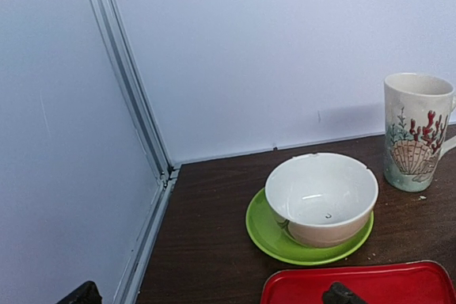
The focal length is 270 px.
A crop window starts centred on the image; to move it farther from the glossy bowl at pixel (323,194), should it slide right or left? Left
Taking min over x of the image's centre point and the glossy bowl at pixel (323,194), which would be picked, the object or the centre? The centre
